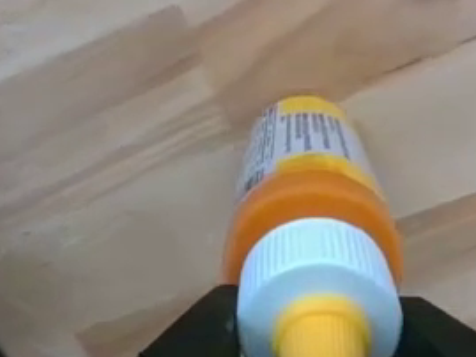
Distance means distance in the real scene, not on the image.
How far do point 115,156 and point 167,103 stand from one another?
2.4 cm

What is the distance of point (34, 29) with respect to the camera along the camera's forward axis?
171 millimetres

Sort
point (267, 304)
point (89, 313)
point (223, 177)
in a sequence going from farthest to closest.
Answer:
point (89, 313) > point (223, 177) > point (267, 304)

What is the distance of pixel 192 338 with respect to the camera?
0.263ft

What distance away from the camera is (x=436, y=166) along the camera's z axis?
0.580 ft

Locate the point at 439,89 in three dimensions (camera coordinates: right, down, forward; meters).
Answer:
(0.060, -0.026, 0.169)

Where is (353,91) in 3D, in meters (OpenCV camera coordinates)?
(0.034, -0.026, 0.171)

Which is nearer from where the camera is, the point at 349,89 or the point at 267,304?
the point at 267,304

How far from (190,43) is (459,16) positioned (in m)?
0.077

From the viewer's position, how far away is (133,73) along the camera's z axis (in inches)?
6.84

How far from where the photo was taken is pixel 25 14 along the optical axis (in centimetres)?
17.0

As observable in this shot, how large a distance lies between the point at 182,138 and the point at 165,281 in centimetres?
5.2

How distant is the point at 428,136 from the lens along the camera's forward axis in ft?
0.570

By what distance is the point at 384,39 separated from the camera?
0.541ft

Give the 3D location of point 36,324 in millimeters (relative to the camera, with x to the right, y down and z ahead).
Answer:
(-73, 53, 207)

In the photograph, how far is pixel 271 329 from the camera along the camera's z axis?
89mm

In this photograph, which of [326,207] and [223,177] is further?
[223,177]

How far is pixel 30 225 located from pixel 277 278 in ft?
0.424

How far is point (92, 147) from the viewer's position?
183 mm

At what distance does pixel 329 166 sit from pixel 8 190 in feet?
0.397

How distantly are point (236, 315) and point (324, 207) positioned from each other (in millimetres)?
25

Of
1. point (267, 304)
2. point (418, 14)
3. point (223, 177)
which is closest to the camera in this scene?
point (267, 304)

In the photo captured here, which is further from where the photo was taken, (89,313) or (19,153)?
(89,313)
